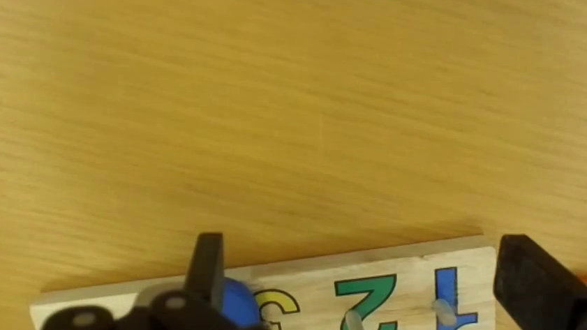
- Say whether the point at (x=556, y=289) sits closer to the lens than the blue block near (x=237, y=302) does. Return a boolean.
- True
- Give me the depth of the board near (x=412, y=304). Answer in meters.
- 0.241 meters.
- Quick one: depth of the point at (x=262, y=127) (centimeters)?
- 21.7 centimeters.
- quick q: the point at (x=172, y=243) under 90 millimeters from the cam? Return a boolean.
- False
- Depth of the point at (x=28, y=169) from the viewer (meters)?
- 0.219 meters.
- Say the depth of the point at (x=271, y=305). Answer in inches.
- 9.4 inches.
